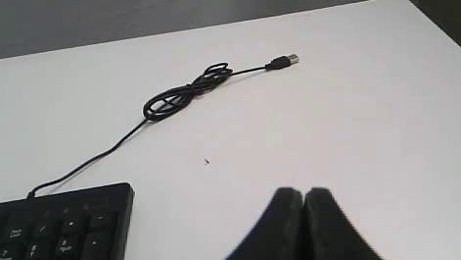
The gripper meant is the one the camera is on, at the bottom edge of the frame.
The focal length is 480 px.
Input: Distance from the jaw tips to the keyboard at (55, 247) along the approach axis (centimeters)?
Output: 17.8
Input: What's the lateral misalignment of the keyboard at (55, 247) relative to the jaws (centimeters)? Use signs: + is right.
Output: -16.3
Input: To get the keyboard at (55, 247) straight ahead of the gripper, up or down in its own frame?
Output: down
